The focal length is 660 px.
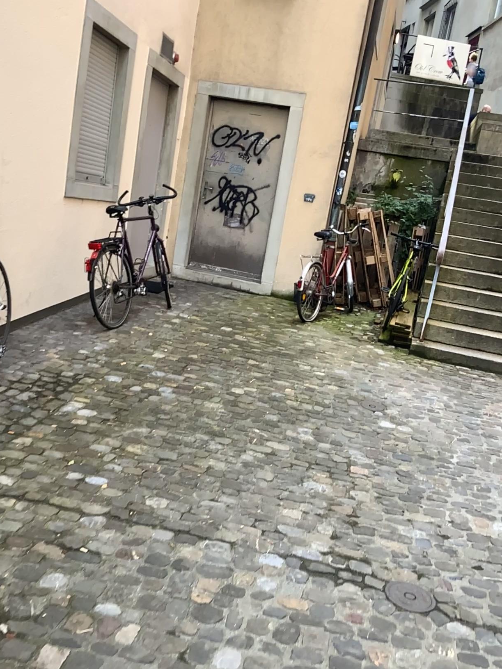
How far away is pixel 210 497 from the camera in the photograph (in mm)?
3031

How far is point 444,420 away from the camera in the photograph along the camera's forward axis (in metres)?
4.47

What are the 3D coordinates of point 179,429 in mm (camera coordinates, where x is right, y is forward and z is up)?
(-406, 3763, -543)

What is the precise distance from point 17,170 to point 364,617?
145 inches

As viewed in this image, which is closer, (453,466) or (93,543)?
(93,543)

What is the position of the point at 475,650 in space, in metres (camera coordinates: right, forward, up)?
(0.76, 2.23, -1.07)

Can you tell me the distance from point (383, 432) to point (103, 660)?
2.49 m

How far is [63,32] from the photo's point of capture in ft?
15.6

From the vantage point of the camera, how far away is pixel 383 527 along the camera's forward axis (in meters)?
2.95

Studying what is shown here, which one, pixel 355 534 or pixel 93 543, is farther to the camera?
pixel 355 534

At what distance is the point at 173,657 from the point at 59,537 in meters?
0.76

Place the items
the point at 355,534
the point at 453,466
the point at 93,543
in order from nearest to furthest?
the point at 93,543
the point at 355,534
the point at 453,466

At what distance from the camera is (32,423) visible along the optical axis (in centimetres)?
355

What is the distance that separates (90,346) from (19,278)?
0.73 meters

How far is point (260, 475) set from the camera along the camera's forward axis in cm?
332

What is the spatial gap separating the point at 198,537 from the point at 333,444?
53.5 inches

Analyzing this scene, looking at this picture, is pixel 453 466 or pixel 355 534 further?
pixel 453 466

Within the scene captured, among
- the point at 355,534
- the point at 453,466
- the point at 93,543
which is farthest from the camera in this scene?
the point at 453,466

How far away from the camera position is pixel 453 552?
2823mm

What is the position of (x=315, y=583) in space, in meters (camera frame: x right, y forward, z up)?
(0.24, 2.48, -0.94)

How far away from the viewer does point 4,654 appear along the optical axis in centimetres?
199

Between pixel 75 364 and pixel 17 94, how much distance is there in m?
1.84

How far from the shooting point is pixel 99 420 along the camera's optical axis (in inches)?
146
